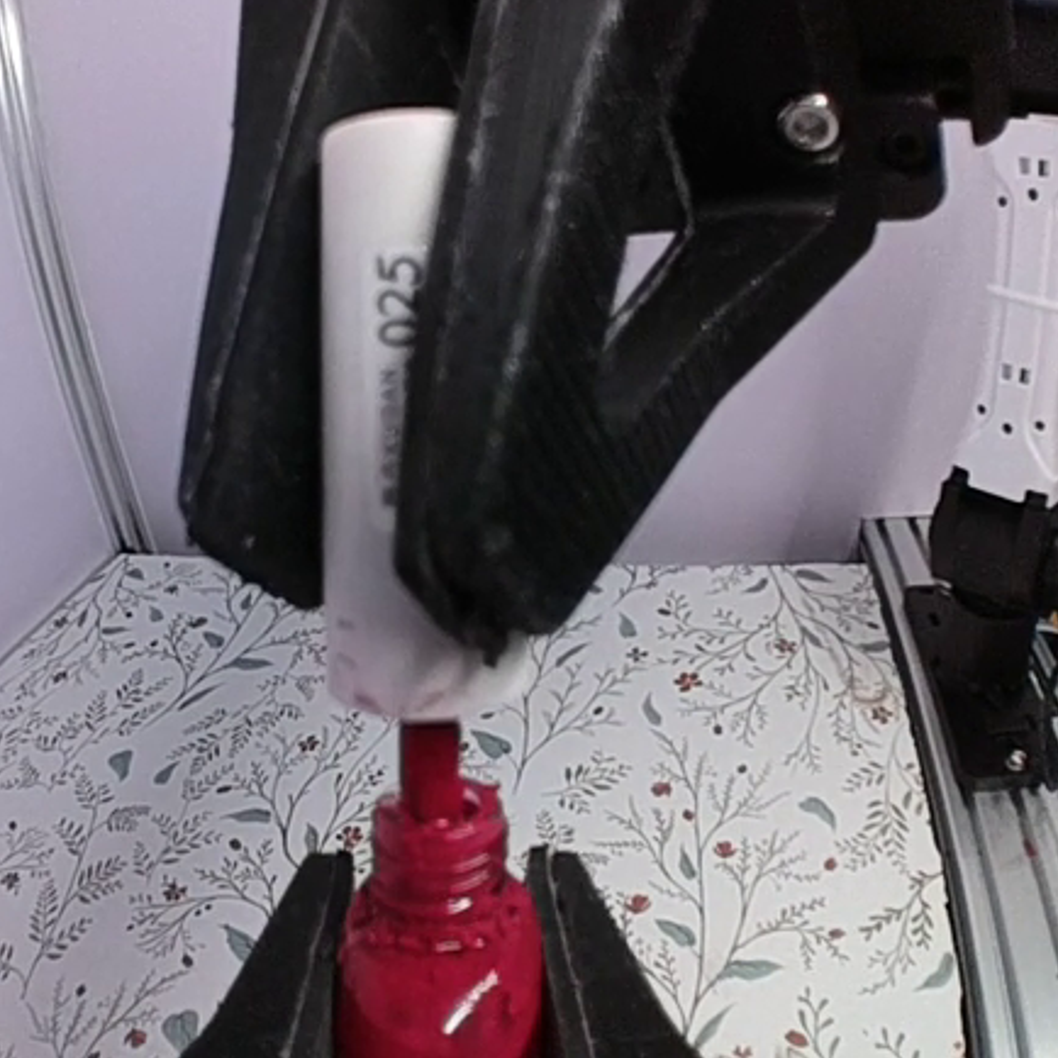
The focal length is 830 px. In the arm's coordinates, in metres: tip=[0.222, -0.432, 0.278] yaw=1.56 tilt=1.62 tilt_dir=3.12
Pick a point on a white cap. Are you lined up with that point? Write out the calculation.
White cap: pixel (396, 405)
Spot straight below the gripper: (438, 887)
Error right in the picture ≈ 0.006 m (as if seen from straight overhead; perspective puts the point's pixel left of the landing spot)
Error up in the picture ≈ -0.014 m (as if seen from straight overhead; perspective puts the point's pixel above the landing spot)
Picture right, in the arm's axes = (cos(yaw), sin(yaw)) = (cos(1.56), sin(1.56)) = (0.011, 1.000)
Picture up, in the arm's axes = (-sin(yaw), cos(yaw)) = (-1.000, 0.011)
Move = error right × picture right + error up × picture up = 0.006 × (0.011, 1.000) + (-0.014) × (-1.000, 0.011) = (0.014, 0.006) m
New position = tip + move = (0.222, -0.432) + (0.014, 0.006) = (0.236, -0.426) m
Distance to move = √(0.014² + 0.006²) = 0.015 m
Lined up (within 0.02 m)? 0.015 < 0.02, so yes
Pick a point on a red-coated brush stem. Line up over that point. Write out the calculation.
Red-coated brush stem: pixel (430, 764)
Spot straight below the gripper: (438, 887)
Error right in the picture ≈ 0.004 m
Error up in the picture ≈ -0.014 m (as if seen from straight overhead; perspective puts the point's pixel above the landing spot)
Picture right, in the arm's axes = (cos(yaw), sin(yaw)) = (cos(1.56), sin(1.56)) = (0.011, 1.000)
Picture up, in the arm's axes = (-sin(yaw), cos(yaw)) = (-1.000, 0.011)
Move = error right × picture right + error up × picture up = 0.004 × (0.011, 1.000) + (-0.014) × (-1.000, 0.011) = (0.014, 0.004) m
New position = tip + move = (0.222, -0.432) + (0.014, 0.004) = (0.236, -0.428) m
Distance to move = √(0.014² + 0.004²) = 0.015 m
Already lined up (within 0.02 m)? 0.015 < 0.02, so yes
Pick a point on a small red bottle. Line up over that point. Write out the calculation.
Small red bottle: pixel (440, 978)
Spot straight below the gripper: (438, 887)
Error right in the picture ≈ 0.002 m
Error up in the picture ≈ -0.026 m
Picture right, in the arm's axes = (cos(yaw), sin(yaw)) = (cos(1.56), sin(1.56)) = (0.011, 1.000)
Picture up, in the arm's axes = (-sin(yaw), cos(yaw)) = (-1.000, 0.011)
Move = error right × picture right + error up × picture up = 0.002 × (0.011, 1.000) + (-0.026) × (-1.000, 0.011) = (0.026, 0.002) m
New position = tip + move = (0.222, -0.432) + (0.026, 0.002) = (0.248, -0.430) m
Distance to move = √(0.026² + 0.002²) = 0.026 m
Already lined up (within 0.02 m)? 0.026 ≥ 0.02, so no
